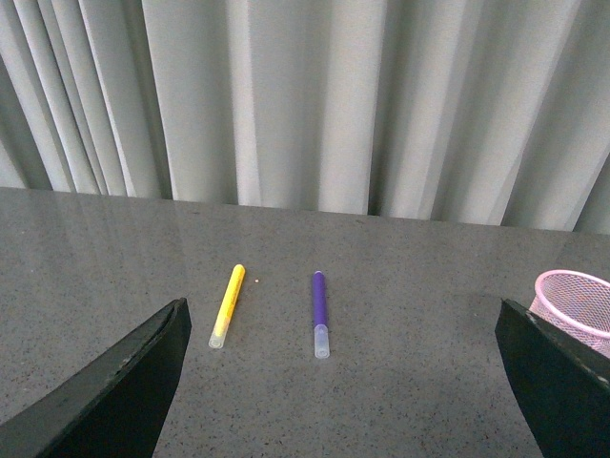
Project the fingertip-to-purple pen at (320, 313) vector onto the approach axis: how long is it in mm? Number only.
259

